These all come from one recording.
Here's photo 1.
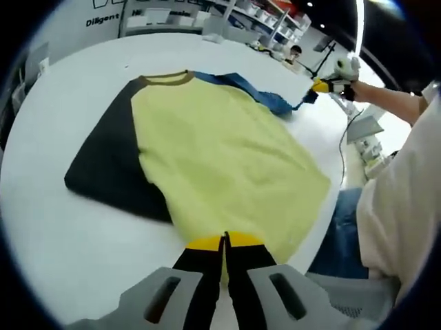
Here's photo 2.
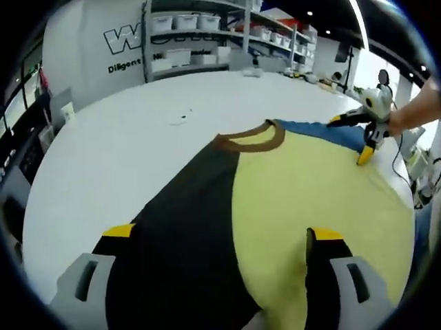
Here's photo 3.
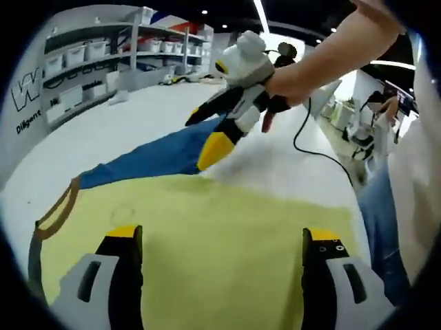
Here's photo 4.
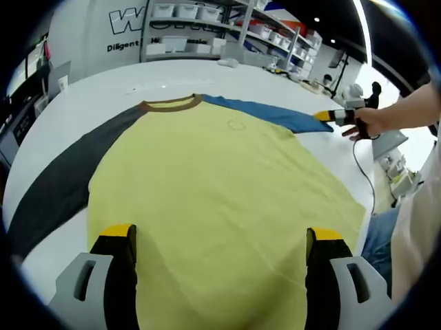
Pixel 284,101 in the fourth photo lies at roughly eighteen inches from the camera.
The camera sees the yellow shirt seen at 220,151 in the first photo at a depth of eight inches.
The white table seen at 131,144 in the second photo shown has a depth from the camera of eight inches.
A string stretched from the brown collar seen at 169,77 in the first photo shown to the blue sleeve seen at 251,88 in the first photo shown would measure eight inches.
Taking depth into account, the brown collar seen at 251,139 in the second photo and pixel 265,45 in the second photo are one hundred forty-eight inches apart.
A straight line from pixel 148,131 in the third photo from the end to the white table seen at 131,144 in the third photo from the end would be two inches long.
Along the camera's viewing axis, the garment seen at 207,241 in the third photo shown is five inches out.
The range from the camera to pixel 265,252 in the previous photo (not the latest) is five inches.
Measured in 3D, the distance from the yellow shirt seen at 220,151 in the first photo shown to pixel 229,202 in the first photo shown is three inches.
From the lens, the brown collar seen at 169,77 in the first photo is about eleven inches away.
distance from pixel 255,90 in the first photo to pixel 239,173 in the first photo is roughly eleven inches
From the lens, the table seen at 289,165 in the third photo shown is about nine inches away.
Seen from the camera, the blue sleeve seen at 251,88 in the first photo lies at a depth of fourteen inches.
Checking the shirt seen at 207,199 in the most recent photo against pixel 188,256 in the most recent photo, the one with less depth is pixel 188,256 in the most recent photo.
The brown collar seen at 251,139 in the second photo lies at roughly nine inches from the camera.
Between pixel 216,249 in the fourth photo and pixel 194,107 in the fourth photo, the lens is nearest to pixel 216,249 in the fourth photo.
